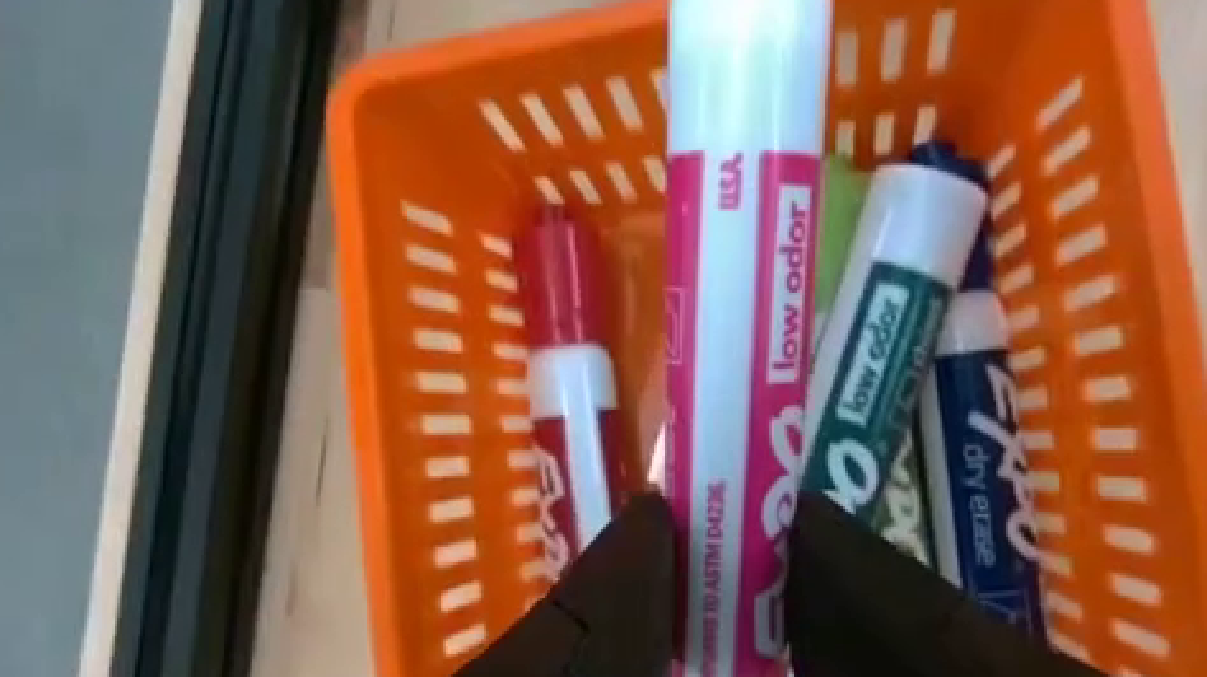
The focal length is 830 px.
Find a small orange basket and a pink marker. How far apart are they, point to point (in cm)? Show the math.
Small orange basket: at (994, 54), depth ≈ 12.4 cm
Pink marker: at (749, 19), depth ≈ 7.9 cm
Gap across the image ≈ 4.5 cm
Depth gap = 12.4 − 7.9 = 4.5 cm
Distance = √(gap across the image² + depth gap²) = √(4.5² + 4.5²) = 6.4 cm
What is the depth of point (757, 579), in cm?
9.0
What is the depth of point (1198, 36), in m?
0.156
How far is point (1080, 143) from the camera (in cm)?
11.0
